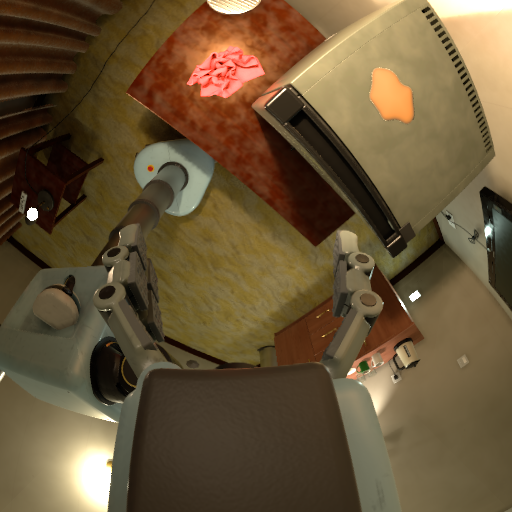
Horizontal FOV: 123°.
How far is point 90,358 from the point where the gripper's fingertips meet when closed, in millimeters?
338

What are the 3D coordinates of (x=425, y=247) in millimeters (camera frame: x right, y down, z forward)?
(1790, -90, 2074)

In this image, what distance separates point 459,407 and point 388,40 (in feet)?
7.213

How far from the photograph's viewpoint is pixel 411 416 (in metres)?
1.350

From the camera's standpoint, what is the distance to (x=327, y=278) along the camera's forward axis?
7.253 feet

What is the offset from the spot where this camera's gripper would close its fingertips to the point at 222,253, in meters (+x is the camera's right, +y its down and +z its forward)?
(-0.268, -0.015, 1.815)

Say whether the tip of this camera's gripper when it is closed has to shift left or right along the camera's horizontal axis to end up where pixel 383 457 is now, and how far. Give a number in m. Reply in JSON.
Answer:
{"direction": "right", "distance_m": 0.037}

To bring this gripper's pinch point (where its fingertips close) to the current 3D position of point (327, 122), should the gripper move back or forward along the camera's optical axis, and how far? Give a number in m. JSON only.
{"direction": "forward", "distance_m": 0.164}

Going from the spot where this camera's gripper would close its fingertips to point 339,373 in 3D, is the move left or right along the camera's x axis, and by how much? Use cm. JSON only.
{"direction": "right", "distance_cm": 3.8}

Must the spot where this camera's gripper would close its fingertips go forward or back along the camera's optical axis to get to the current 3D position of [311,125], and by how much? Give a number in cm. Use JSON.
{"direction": "forward", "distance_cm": 17.3}

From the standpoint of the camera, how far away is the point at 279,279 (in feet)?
7.129

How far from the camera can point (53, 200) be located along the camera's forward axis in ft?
3.317

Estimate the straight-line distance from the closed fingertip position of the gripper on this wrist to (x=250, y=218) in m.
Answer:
1.665

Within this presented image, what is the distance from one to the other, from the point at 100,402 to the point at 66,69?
180.0cm

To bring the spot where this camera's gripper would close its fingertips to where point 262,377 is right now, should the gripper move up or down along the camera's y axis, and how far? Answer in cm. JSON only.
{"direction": "down", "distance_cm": 2.4}

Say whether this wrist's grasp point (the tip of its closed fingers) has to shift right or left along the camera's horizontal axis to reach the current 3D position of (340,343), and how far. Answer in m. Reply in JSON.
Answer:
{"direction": "right", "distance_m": 0.040}

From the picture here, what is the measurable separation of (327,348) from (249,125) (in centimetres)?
81.0

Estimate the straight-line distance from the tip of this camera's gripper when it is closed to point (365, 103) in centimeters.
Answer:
32.5

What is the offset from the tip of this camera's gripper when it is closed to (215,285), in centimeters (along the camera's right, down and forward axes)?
(-36.5, 27.8, 202.2)

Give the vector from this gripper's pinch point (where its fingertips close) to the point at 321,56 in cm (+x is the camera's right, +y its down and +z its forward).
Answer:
(10.3, -28.1, 10.3)
